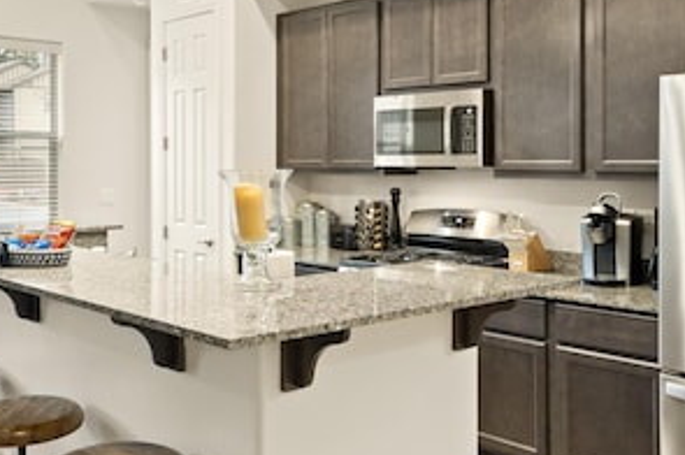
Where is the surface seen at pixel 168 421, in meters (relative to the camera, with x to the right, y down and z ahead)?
(-0.46, 0.51, 2.36)

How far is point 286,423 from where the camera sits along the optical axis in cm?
210

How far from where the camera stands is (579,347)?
3.65 m

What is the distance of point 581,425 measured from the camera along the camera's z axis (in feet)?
12.1

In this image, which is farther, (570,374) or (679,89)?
(570,374)

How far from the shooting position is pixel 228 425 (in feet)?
7.03

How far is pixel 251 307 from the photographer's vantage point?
2098mm

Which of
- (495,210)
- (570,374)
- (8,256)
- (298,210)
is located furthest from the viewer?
(298,210)

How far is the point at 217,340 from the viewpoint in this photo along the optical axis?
1.76 metres

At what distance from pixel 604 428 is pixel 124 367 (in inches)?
79.0

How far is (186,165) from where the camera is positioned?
5.81 metres

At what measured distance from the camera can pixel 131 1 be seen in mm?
6507

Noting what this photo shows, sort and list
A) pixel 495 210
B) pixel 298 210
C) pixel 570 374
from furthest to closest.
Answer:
pixel 298 210, pixel 495 210, pixel 570 374

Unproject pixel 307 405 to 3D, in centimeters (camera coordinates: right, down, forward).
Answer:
(-9, 42, 215)

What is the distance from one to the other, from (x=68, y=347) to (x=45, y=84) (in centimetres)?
422

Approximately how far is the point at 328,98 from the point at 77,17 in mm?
2544

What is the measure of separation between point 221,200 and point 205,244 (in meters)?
0.36

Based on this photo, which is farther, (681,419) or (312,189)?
(312,189)

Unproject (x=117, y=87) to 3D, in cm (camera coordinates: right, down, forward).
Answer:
(-179, -112, 688)

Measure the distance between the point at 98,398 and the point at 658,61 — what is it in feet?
8.42

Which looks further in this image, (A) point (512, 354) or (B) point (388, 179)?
(B) point (388, 179)

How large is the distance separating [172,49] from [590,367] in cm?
350

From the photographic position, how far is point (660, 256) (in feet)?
10.4
